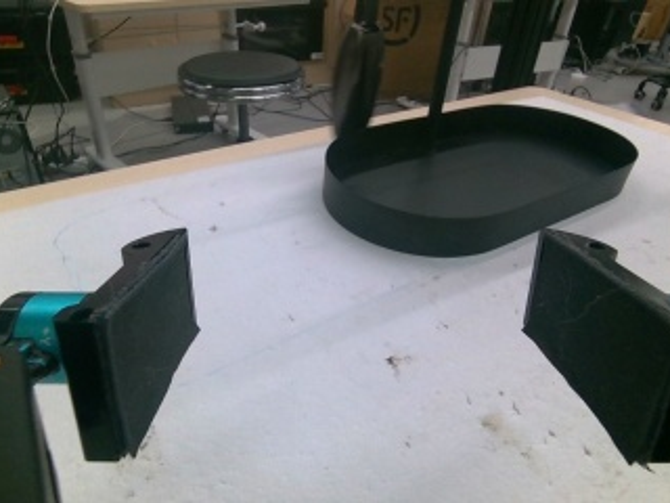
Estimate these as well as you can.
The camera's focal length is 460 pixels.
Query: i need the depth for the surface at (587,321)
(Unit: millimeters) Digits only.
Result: 89
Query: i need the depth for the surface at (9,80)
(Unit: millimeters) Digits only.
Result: 2160
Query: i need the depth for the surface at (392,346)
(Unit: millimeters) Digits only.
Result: 231
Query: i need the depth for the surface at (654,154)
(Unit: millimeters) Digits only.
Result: 470
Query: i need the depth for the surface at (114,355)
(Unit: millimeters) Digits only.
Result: 68
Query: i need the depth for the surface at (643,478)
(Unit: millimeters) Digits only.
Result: 183
